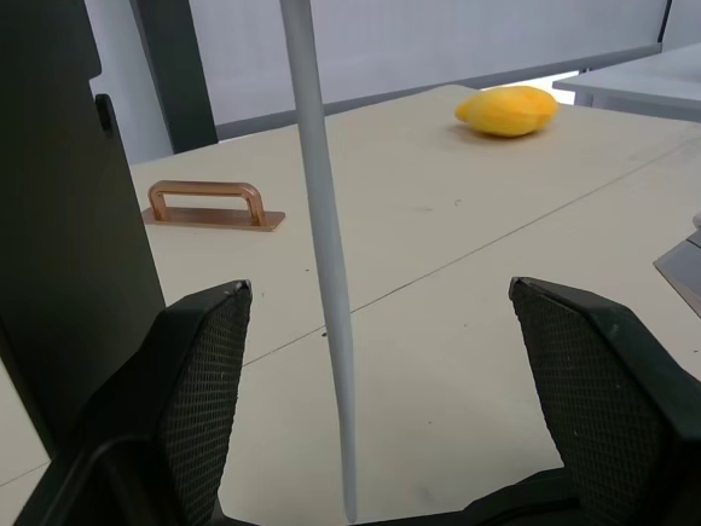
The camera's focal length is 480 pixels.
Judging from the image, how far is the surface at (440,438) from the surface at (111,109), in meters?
0.169 meters
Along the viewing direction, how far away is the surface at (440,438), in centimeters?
19.5 centimeters
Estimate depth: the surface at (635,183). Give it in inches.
16.1 inches
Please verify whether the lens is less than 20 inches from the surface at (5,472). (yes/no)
yes
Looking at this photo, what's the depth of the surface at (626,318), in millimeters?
70 millimeters
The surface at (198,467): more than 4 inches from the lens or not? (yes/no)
no
